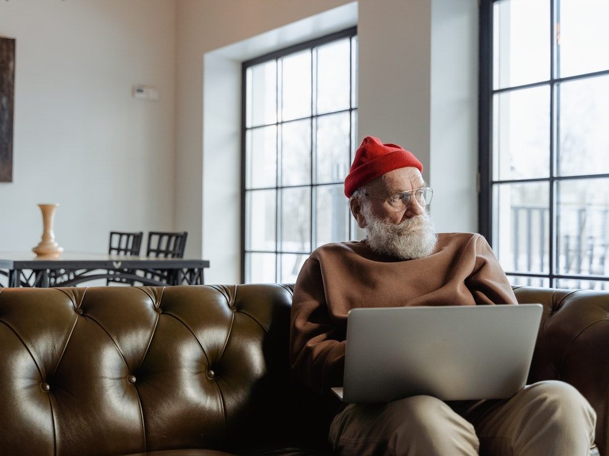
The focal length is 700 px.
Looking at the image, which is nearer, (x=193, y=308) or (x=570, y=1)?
(x=193, y=308)

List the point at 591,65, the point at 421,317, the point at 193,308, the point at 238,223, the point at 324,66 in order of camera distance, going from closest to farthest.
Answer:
the point at 421,317
the point at 193,308
the point at 591,65
the point at 324,66
the point at 238,223

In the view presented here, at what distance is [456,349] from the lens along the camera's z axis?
145cm

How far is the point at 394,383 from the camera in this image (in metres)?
1.53

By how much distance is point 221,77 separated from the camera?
19.7ft

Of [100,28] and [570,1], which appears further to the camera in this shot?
[100,28]

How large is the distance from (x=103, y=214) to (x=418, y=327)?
5.01 metres

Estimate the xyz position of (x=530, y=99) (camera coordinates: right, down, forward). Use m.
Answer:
(1.20, -0.68, 3.71)

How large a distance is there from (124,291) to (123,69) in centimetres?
468

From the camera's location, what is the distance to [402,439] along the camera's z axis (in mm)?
1473

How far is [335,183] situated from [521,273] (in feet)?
5.62

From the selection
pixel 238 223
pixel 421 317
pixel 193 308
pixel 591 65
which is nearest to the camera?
pixel 421 317

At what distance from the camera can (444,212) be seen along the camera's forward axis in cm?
386

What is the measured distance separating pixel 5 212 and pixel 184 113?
173 centimetres

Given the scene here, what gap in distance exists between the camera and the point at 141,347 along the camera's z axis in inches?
69.4

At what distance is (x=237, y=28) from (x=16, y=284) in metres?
2.79

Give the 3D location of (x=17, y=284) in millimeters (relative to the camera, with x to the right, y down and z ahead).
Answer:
(-1566, 307, 3797)

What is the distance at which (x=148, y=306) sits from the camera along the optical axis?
1838 millimetres

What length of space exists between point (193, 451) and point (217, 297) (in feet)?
1.47

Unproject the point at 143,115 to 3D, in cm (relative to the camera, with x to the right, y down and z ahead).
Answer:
(-144, -101, 622)

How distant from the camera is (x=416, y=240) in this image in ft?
6.52

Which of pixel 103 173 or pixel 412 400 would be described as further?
pixel 103 173

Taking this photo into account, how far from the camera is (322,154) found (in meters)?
5.20
